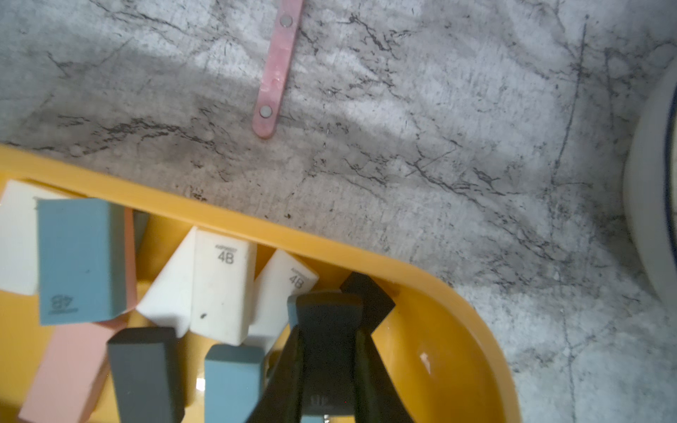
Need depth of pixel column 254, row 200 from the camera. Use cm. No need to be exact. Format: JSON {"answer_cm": 13}
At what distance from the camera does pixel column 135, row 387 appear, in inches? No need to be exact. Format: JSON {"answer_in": 4}
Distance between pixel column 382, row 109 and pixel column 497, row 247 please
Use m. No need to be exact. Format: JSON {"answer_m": 0.10}
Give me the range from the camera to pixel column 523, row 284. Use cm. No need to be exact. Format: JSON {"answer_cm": 14}
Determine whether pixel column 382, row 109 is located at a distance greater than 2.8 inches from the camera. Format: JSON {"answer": true}
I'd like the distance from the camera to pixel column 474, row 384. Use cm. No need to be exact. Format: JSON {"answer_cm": 8}
